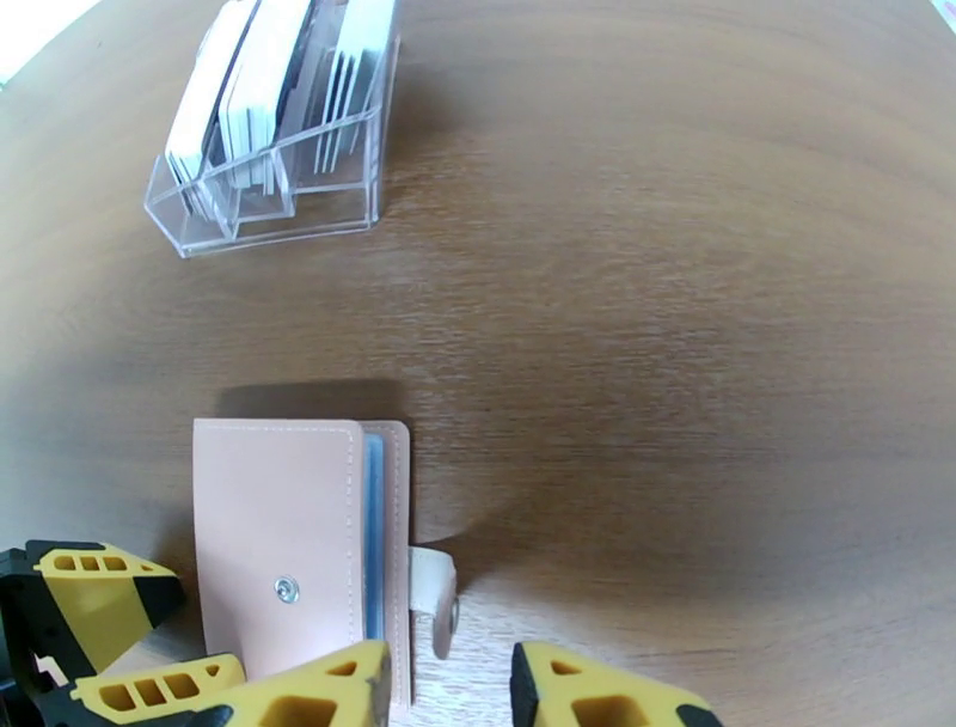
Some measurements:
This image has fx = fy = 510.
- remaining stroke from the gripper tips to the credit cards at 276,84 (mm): 87
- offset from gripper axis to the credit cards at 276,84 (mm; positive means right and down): [-58, -112]
